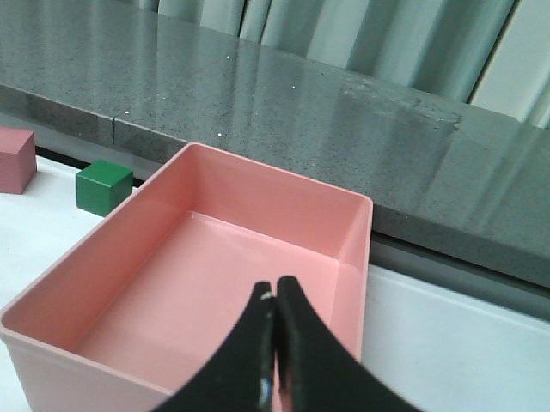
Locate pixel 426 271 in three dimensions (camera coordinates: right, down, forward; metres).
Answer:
(0.193, 0.097, 0.551)

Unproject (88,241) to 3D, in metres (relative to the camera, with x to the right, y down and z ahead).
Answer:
(-0.158, 0.037, 0.352)

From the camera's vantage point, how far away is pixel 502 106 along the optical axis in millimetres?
958

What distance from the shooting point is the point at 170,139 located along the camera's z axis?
0.541m

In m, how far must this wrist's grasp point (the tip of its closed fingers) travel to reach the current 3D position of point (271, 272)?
0.389

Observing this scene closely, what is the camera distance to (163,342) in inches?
15.39

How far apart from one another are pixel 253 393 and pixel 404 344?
0.437 m

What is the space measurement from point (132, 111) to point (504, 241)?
0.504 metres

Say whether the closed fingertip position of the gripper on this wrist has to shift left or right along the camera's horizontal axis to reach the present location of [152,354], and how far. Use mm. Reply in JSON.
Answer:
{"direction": "left", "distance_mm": 113}

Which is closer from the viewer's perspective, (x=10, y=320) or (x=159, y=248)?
(x=10, y=320)

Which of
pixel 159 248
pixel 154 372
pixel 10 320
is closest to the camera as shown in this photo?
pixel 10 320

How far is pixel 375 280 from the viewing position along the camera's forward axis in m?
0.536

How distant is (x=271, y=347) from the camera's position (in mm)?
82

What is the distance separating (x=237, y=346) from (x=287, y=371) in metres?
0.012

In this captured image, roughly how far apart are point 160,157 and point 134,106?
9.6 centimetres

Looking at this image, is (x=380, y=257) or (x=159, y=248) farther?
(x=380, y=257)

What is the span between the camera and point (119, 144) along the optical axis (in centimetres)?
56.3

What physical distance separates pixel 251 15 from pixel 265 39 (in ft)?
0.204

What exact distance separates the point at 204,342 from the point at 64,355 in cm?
15.5

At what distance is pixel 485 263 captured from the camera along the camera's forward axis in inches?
20.38

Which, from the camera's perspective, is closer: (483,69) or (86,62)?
(86,62)

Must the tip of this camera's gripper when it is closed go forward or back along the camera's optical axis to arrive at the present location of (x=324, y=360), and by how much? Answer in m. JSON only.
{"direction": "back", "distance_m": 0.042}

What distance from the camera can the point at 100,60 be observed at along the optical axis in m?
0.711

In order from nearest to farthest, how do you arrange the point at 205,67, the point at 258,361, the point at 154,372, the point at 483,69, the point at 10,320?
the point at 258,361
the point at 10,320
the point at 154,372
the point at 205,67
the point at 483,69

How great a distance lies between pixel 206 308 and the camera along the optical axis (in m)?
0.434

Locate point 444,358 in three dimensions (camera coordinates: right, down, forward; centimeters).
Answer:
(17.8, 17.2, 45.4)

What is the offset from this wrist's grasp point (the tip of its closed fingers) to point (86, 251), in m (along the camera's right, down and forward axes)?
(-0.161, 0.014, 0.236)
